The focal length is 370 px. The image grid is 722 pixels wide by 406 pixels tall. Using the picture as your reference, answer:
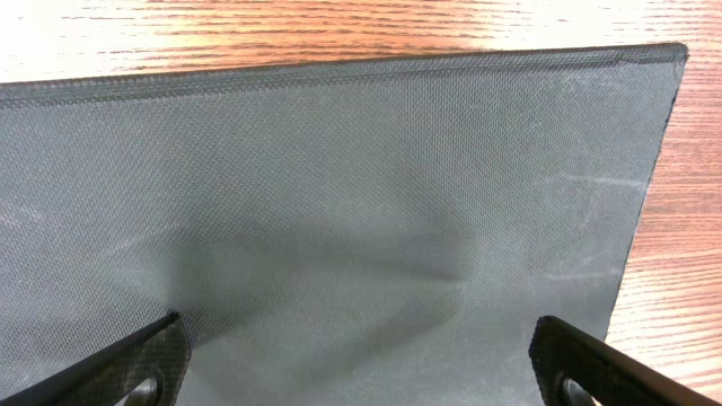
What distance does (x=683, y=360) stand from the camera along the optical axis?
0.28 meters

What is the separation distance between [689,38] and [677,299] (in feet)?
0.58

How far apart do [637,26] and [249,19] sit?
0.597 feet

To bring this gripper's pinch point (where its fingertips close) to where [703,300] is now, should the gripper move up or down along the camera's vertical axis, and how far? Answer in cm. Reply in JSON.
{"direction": "down", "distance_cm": 3.6}

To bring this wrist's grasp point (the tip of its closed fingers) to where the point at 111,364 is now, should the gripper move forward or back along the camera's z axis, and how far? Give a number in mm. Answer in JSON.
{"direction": "back", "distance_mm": 27}

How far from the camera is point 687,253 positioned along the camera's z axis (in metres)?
0.24

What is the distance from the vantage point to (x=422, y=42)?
0.519ft

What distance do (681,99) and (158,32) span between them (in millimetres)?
257

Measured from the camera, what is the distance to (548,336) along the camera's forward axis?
8.7 centimetres

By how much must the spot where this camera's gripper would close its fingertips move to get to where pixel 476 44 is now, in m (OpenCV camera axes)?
(0.052, -0.105, 0.068)

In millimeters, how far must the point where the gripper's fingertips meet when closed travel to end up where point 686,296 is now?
284

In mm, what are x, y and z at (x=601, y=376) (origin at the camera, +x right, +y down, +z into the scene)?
(46, 33, 69)

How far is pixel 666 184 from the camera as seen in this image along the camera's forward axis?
21.6 cm

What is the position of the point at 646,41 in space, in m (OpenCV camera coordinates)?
(0.141, -0.081, 0.179)

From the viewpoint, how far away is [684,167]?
214 millimetres

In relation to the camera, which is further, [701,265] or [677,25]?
[701,265]

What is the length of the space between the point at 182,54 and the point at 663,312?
1.107ft

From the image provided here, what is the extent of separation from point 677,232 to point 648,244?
0.070ft

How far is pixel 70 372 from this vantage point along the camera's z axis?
0.208 ft

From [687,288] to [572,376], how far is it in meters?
0.25

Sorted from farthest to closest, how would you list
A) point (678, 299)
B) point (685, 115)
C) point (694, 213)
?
point (678, 299)
point (694, 213)
point (685, 115)

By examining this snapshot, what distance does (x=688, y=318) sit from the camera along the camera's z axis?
26.7cm

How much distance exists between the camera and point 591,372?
0.236 ft

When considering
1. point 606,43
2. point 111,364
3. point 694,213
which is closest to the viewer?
point 111,364

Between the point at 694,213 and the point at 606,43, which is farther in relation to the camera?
the point at 694,213

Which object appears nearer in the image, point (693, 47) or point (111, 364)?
point (111, 364)

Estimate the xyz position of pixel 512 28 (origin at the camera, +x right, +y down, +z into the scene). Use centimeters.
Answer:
(6.8, -8.0, 16.4)
